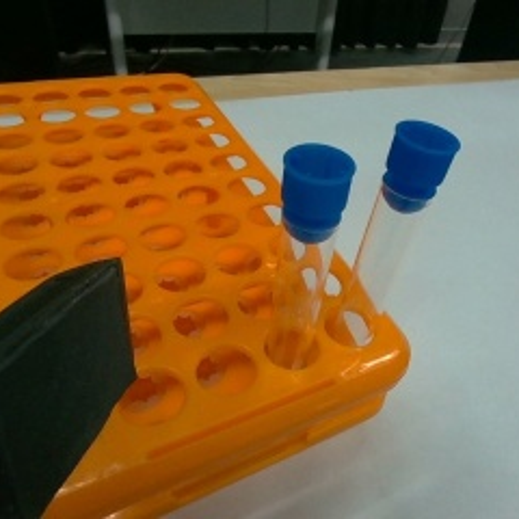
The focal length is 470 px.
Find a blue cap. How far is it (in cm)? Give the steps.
Location: (321, 167)
Edges: (313, 241), (320, 146)
Apparent size = √((320 - 313)² + (241 - 146)²) = 95 px
Actual size ≈ 2.2 cm
Depth = focal length × actual size / apparent size = 470 × 2.2 / 95 = 10.9 cm
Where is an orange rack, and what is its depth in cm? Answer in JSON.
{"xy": [115, 171], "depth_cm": 21.1}
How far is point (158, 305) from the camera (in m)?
0.158
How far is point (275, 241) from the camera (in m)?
0.193
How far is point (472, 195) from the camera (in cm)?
33.2
